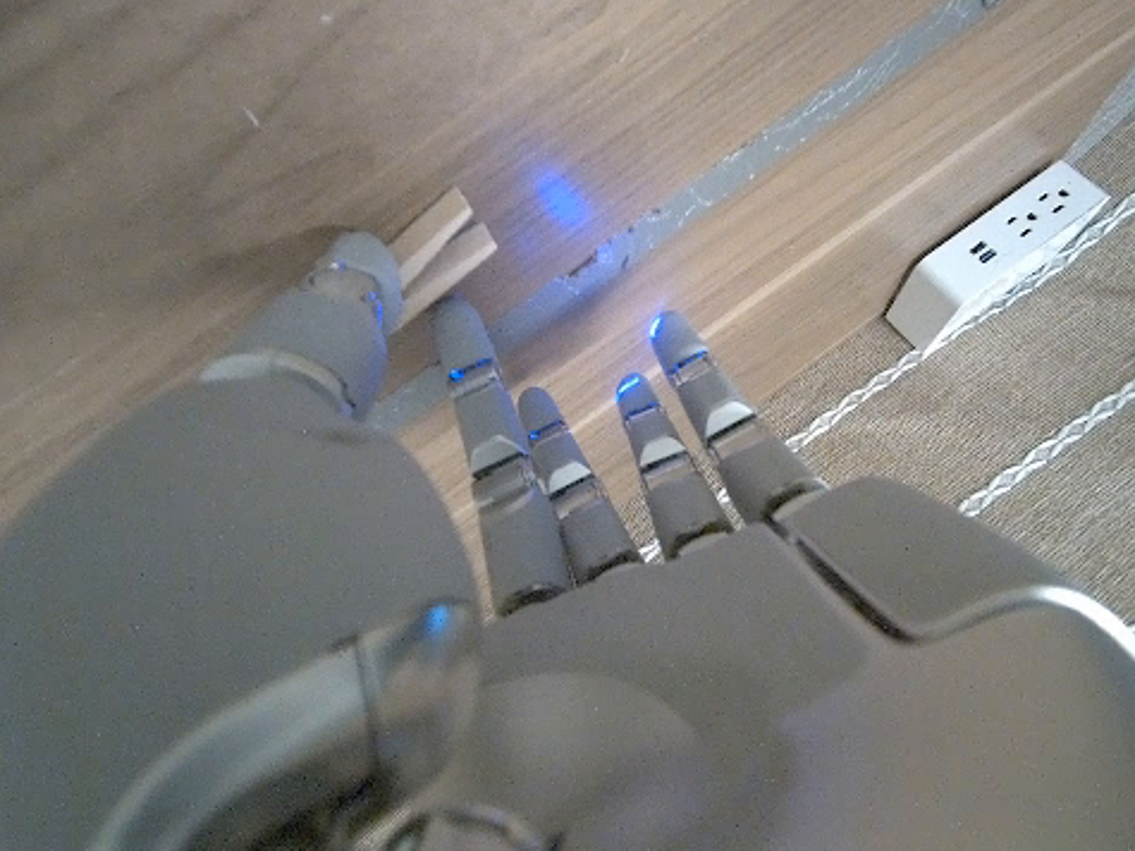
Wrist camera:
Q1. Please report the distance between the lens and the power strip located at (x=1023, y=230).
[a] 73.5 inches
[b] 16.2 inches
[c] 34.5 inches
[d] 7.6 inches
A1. [b]

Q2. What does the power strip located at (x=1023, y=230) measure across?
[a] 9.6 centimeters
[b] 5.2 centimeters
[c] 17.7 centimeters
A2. [b]

